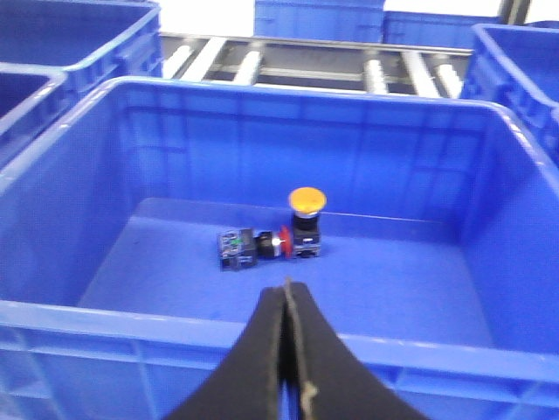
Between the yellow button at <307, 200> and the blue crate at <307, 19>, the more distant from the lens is the blue crate.
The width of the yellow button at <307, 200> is 3.7 cm.
